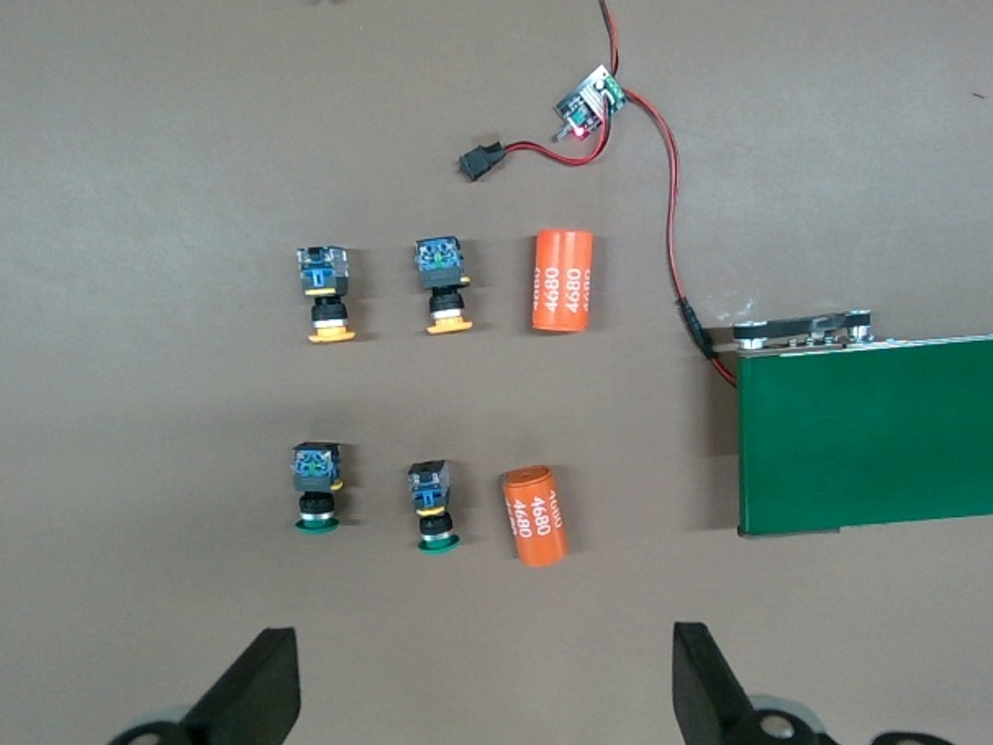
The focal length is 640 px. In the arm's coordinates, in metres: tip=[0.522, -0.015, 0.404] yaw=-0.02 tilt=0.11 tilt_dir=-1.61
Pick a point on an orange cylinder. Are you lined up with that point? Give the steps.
Orange cylinder: pixel (530, 487)
Going straight down, the gripper lands at: (519, 376)
Error right in the picture ≈ 0.009 m
Error up in the picture ≈ -0.089 m
Picture right, in the arm's axes = (cos(yaw), sin(yaw)) = (cos(-0.02), sin(-0.02)) = (1.000, -0.020)
Picture up, in the arm's axes = (-sin(yaw), cos(yaw)) = (0.020, 1.000)
Move = error right · picture right + error up · picture up = 0.009 · (1.000, -0.020) + (-0.089) · (0.020, 1.000) = (0.007, -0.089) m
New position = tip + move = (0.522, -0.015) + (0.007, -0.089) = (0.529, -0.104) m
Length of the move = √(0.007² + (-0.089)²) = 0.089 m
Lined up (within 0.02 m)? 0.089 ≥ 0.02, so no
